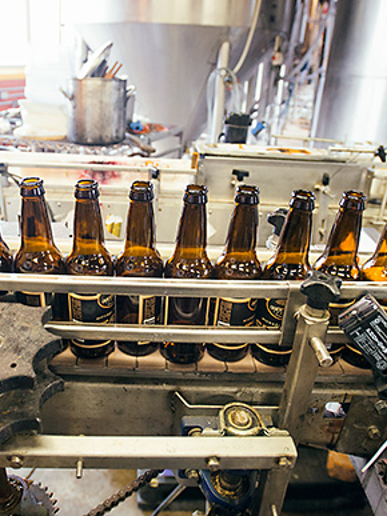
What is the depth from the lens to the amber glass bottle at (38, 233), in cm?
82.0
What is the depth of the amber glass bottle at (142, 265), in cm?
81.2
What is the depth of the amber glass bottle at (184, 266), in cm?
80.2
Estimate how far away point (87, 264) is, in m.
0.797
